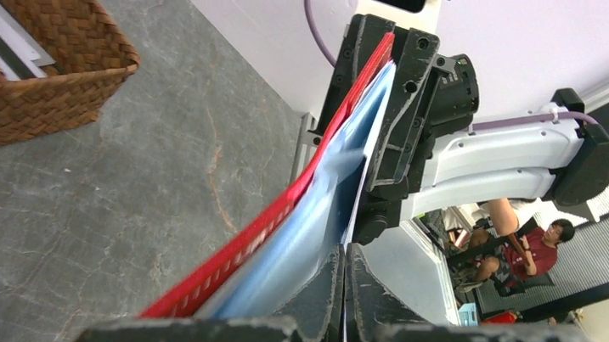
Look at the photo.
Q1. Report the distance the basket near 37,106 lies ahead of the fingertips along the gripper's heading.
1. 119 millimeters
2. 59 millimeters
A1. 1

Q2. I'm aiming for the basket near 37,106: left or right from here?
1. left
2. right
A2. 1

